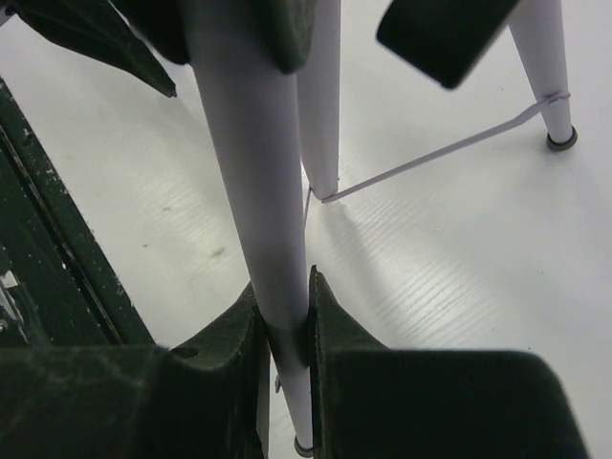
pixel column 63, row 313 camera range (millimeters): 326
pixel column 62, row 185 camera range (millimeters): 345
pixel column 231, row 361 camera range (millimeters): 65
